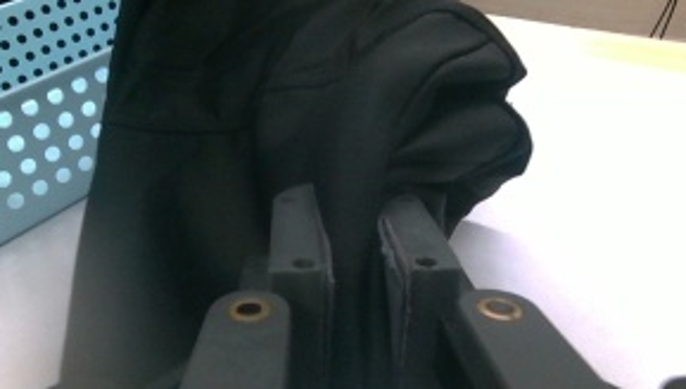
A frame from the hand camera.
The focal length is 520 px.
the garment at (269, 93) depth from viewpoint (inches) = 6
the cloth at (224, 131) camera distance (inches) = 6
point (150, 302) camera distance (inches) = 6
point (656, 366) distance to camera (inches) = 8
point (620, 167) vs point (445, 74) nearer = point (445, 74)
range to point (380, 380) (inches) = 4
